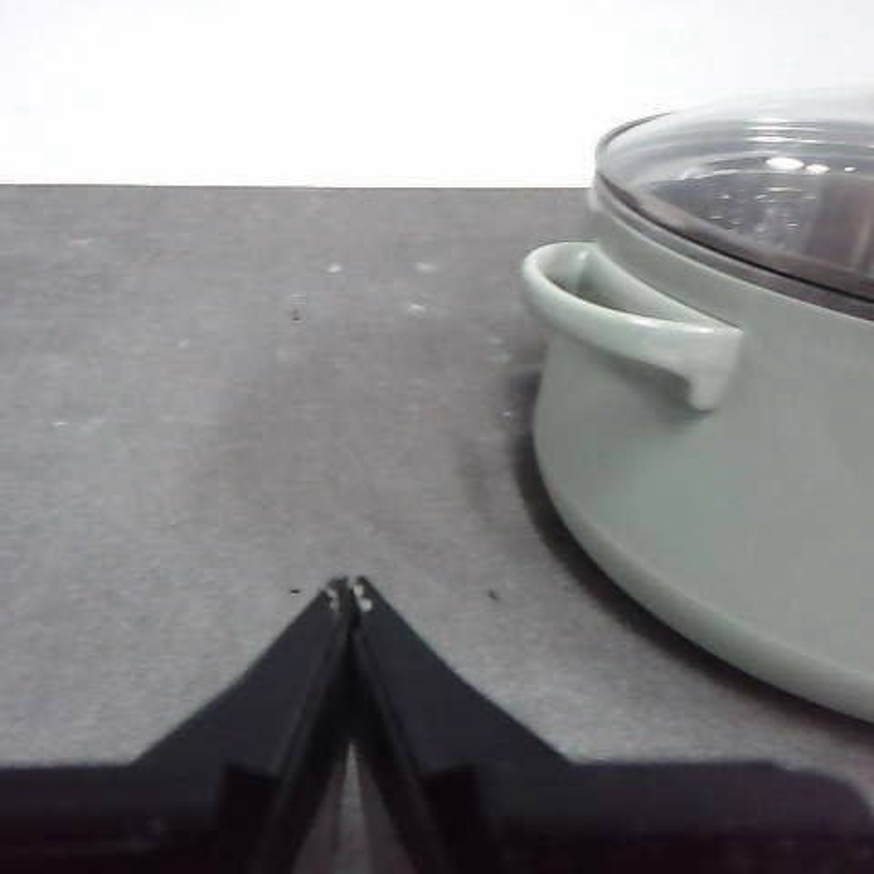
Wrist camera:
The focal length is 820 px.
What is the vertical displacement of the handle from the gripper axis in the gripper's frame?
You need 0.8 inches up.
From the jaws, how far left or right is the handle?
Roughly 3.5 inches right for the handle.
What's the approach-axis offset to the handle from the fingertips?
3.9 inches or so.
